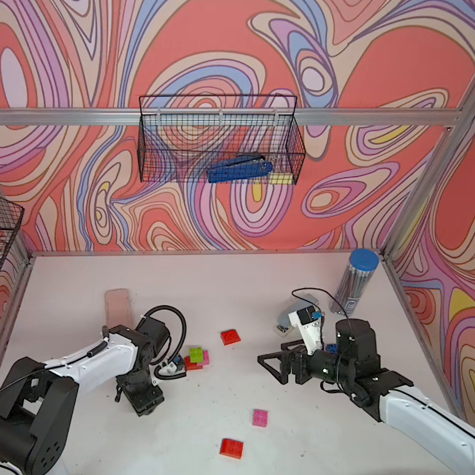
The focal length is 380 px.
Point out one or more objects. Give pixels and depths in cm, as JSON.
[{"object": "red lego brick", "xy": [233, 448], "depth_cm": 83.1}, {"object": "red lego brick", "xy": [229, 337], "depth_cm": 100.4}, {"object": "blue capped clear cylinder", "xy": [364, 261], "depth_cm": 92.9}, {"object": "grey small case", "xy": [280, 329], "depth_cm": 102.9}, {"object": "magenta lego brick", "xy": [261, 418], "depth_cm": 87.4}]
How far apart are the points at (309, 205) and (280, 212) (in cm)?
8.7
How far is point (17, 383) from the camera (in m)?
0.483
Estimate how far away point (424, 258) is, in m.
1.086
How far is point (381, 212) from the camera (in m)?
1.161
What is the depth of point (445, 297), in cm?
99.9
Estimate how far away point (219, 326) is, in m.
1.063
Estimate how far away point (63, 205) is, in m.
1.130
